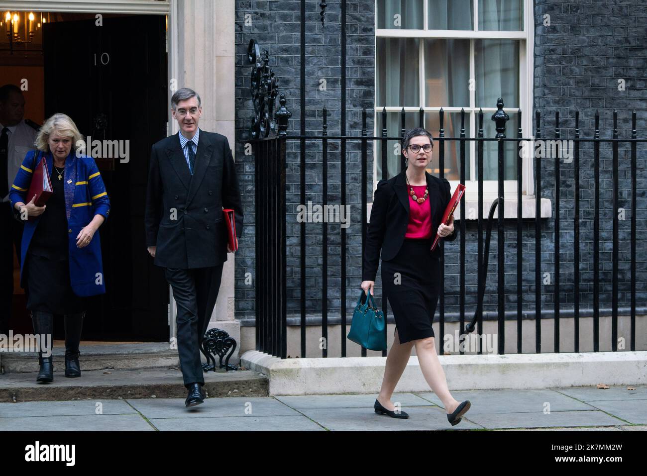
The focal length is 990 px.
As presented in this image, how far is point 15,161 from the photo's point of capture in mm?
8414

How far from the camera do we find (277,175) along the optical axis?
7.41 meters

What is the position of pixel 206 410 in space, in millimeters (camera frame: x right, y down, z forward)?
(-790, 1165, 6688)

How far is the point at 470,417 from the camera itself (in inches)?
259

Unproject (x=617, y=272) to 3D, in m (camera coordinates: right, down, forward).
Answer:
(2.37, 0.28, 8.01)

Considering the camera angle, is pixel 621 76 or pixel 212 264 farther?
pixel 621 76

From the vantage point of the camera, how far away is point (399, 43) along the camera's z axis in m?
9.18

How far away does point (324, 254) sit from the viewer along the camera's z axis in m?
7.51

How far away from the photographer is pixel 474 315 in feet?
26.6

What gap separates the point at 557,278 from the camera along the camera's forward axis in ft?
25.6

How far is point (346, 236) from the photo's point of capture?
8.43 metres

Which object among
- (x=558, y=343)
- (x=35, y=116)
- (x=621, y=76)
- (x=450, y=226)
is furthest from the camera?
(x=35, y=116)

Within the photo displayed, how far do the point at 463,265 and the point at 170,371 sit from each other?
96.2 inches

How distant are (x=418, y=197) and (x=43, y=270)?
109 inches

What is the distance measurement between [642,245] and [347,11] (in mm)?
3519

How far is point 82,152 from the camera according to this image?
24.8 ft

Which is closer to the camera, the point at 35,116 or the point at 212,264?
the point at 212,264

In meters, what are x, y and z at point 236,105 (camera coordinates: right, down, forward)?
(-0.74, -1.13, 8.43)

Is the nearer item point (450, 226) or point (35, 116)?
point (450, 226)

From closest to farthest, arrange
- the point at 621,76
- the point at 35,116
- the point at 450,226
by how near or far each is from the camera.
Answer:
the point at 450,226 → the point at 621,76 → the point at 35,116

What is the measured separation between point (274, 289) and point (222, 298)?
962 mm

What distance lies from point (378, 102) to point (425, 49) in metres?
0.69

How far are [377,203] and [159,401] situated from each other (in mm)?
2124
